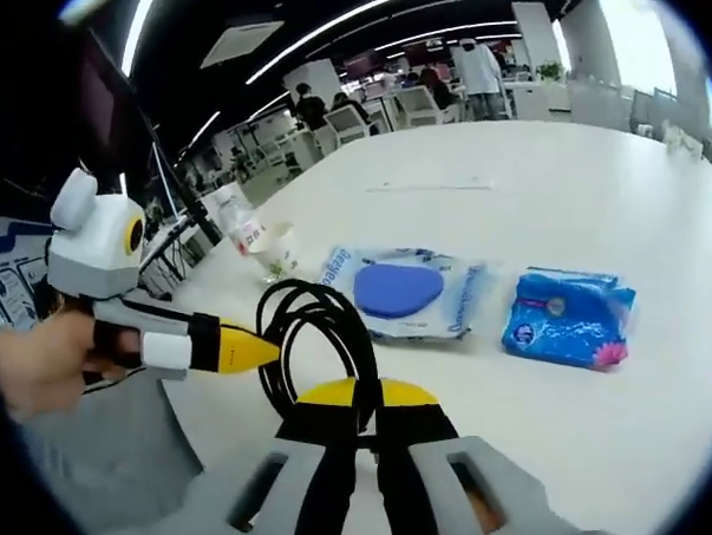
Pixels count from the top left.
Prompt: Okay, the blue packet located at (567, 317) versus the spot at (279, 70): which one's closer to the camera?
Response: The blue packet located at (567, 317)

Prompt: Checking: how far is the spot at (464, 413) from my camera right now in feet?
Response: 0.5ft

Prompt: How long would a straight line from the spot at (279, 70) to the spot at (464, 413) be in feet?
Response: 21.1ft

